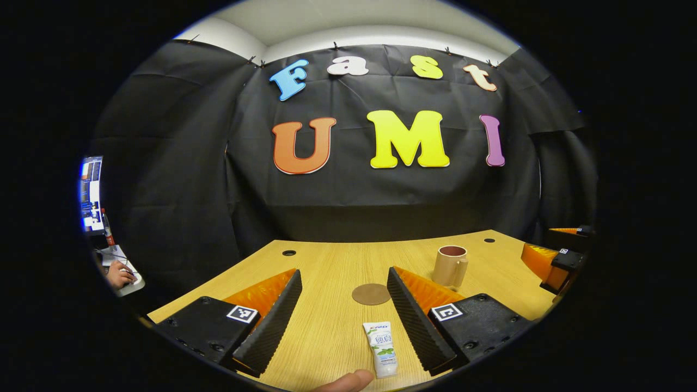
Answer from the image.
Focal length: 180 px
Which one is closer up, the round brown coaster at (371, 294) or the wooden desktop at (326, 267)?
the round brown coaster
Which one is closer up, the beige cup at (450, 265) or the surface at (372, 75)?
the beige cup at (450, 265)
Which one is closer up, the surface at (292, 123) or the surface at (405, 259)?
the surface at (405, 259)
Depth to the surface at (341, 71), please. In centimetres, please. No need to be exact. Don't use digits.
sixty-five centimetres
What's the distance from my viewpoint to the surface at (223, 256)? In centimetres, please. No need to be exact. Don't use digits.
sixty centimetres
